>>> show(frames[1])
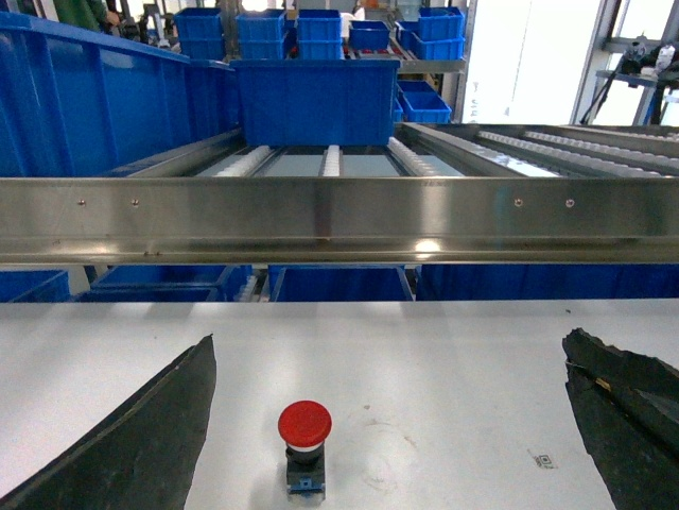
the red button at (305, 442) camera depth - 29.1 centimeters
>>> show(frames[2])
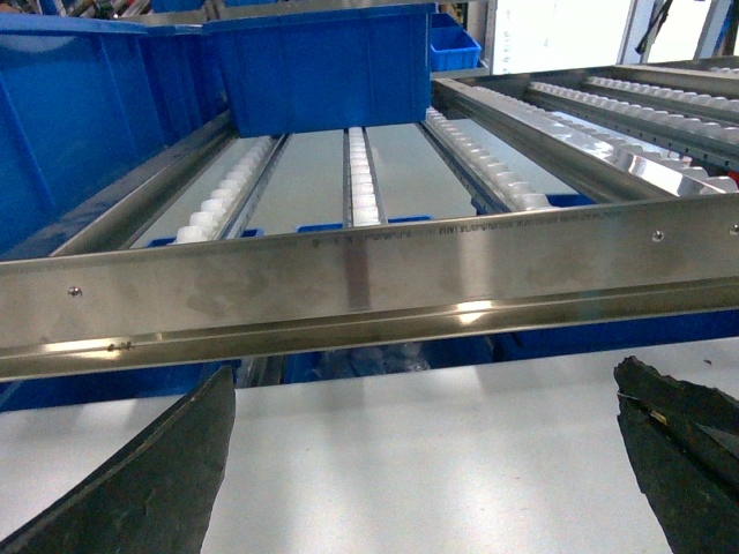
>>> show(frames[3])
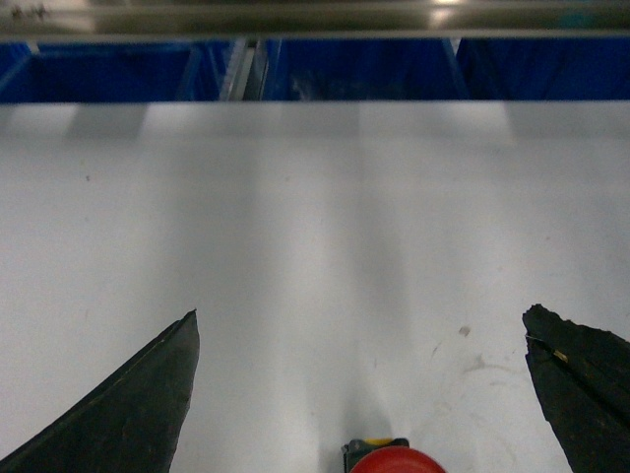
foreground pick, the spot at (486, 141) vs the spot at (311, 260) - the spot at (311, 260)
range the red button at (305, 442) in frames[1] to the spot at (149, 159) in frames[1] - 43.4 centimeters
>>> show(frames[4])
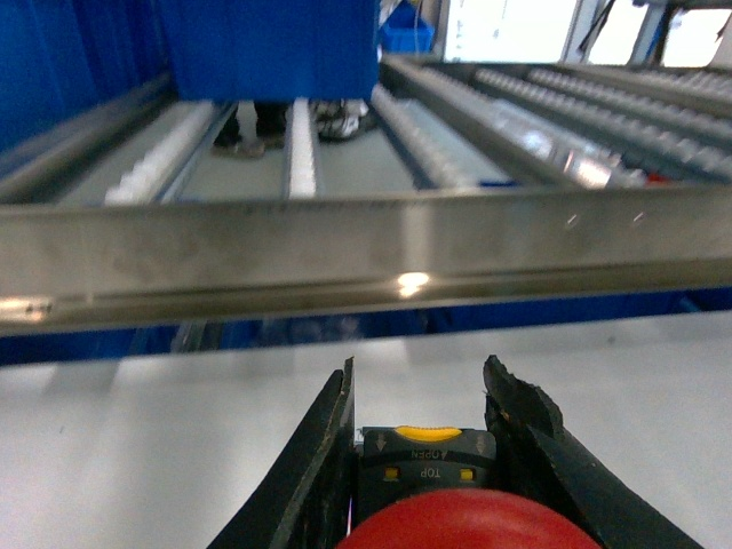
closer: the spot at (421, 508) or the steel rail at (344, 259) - the spot at (421, 508)
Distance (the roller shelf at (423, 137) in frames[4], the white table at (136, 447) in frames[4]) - 45.4 centimeters
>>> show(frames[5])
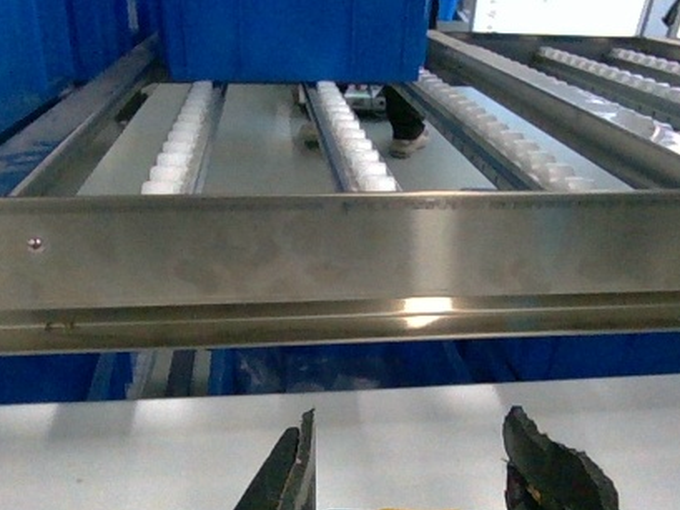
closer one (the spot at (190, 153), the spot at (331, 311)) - the spot at (331, 311)
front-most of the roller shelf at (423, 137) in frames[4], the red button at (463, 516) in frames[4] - the red button
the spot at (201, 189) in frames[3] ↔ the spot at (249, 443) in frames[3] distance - 15.5 centimeters
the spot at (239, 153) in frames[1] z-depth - 87.6 centimeters
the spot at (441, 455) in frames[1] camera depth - 36.1 centimeters
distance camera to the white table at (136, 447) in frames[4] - 35.6 centimeters
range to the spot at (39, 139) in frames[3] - 28.8 centimeters
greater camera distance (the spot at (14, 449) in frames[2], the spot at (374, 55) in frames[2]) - the spot at (374, 55) in frames[2]
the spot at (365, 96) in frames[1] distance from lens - 89.4 centimeters
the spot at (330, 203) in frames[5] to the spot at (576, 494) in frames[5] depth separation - 28.7 centimeters
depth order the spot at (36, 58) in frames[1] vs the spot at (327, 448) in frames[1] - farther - the spot at (36, 58) in frames[1]
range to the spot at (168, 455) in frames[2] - 7.5 centimeters
